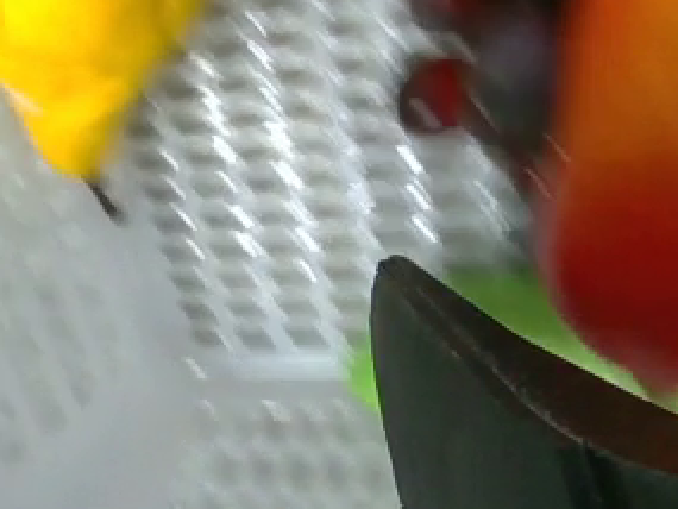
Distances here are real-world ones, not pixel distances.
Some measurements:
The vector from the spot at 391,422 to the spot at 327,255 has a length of 12.1 centimetres.
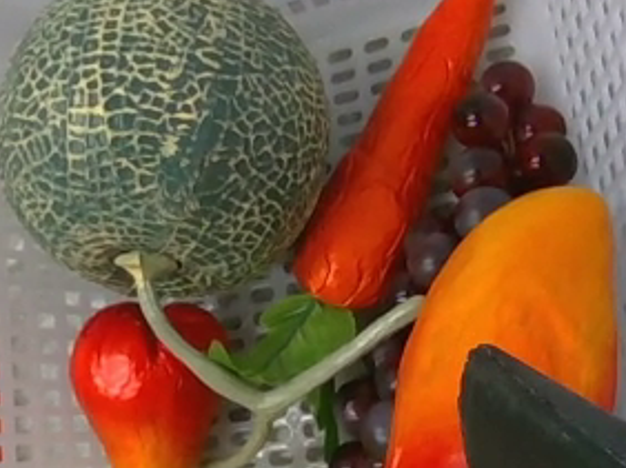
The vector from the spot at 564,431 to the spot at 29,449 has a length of 26.2 centimetres.
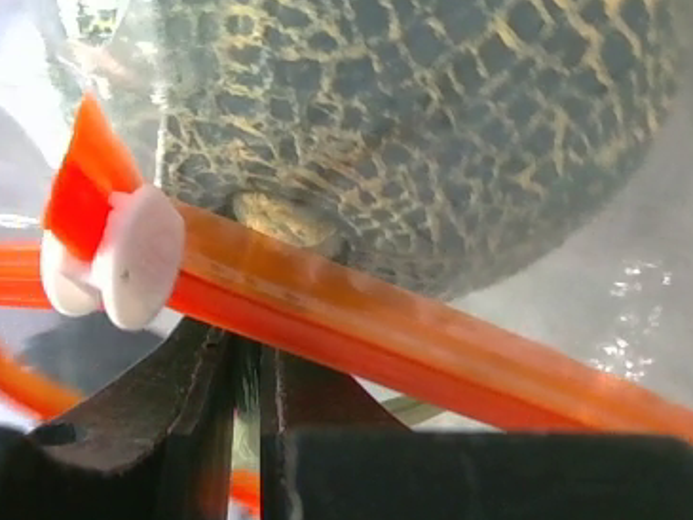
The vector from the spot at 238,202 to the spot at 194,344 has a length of 2.3 centimetres.
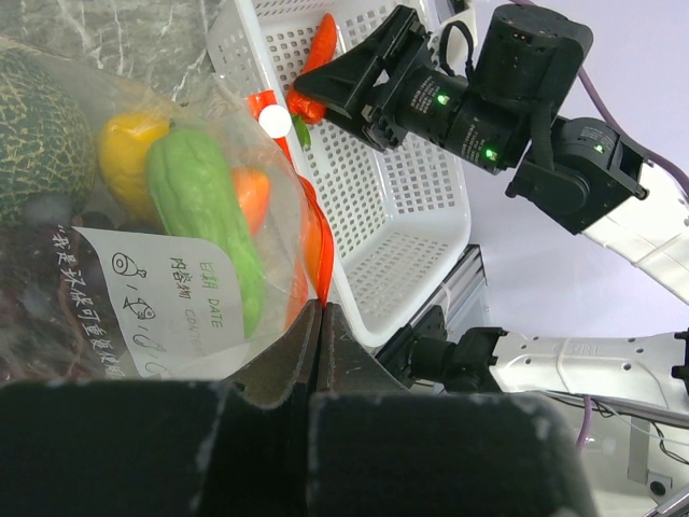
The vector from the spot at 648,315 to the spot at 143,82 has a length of 80.6 centimetres.
